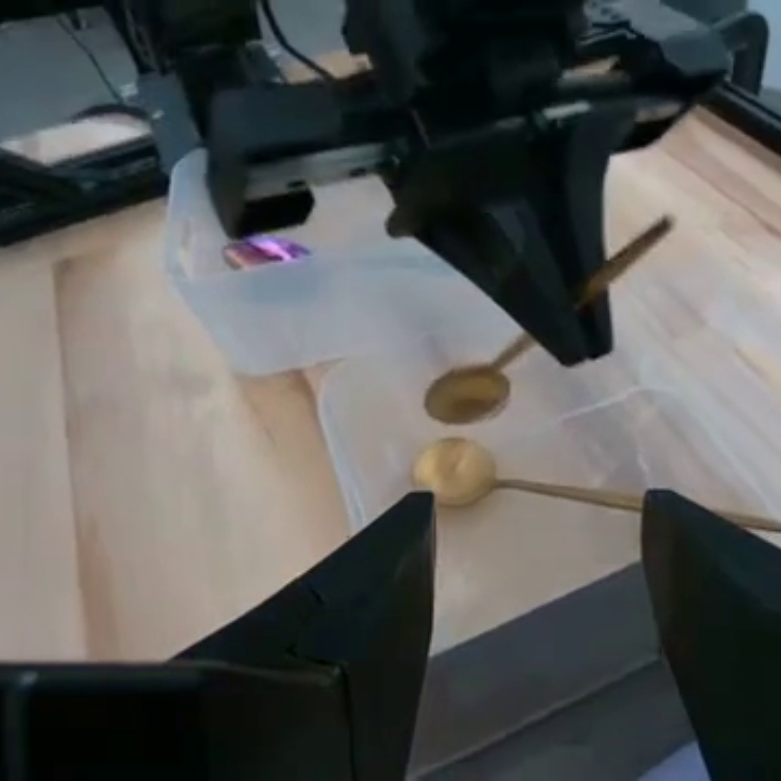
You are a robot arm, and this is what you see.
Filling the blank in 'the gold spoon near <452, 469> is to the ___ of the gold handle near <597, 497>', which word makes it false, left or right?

right

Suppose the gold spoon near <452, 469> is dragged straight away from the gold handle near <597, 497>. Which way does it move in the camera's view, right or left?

left

